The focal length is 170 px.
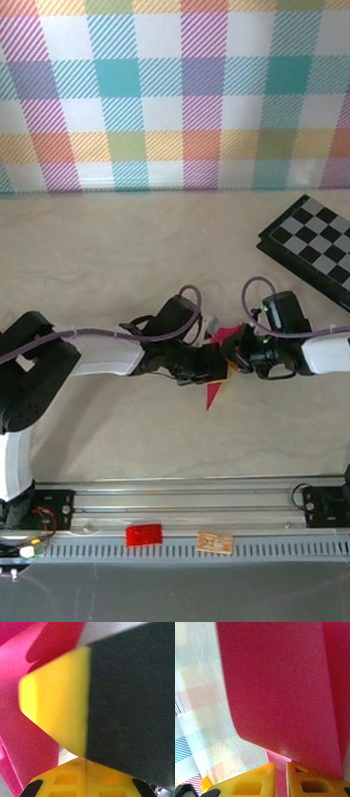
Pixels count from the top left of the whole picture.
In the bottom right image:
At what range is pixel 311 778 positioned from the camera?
7.0 centimetres

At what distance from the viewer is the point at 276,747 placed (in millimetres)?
96

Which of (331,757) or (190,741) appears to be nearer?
(331,757)

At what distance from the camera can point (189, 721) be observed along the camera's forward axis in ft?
1.230

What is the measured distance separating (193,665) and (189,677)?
4.0 centimetres

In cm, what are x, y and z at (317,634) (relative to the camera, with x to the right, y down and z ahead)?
(1.8, -2.4, 5.2)

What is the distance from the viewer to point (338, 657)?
0.160 ft

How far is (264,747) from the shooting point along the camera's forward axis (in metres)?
0.109

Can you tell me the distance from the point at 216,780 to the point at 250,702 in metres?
0.311

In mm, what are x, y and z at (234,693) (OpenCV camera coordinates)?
(-19, -11, 115)

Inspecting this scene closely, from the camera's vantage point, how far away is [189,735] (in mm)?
466

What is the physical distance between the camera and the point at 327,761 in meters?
0.068

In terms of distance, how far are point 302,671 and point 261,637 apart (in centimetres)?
2.6

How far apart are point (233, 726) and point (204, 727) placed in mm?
128

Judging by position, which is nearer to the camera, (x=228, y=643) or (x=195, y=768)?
(x=228, y=643)

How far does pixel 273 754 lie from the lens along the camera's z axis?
102 millimetres

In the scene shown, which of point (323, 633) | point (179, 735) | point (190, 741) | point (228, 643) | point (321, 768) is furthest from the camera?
point (179, 735)
